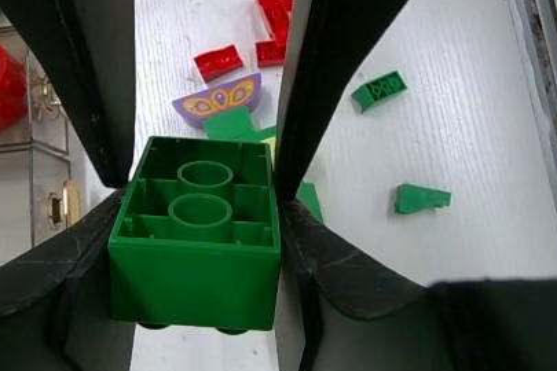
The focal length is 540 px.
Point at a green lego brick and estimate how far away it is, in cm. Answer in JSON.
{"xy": [194, 248], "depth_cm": 9.8}
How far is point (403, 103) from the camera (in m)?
0.384
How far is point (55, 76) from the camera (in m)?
0.095
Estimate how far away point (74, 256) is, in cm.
9.3
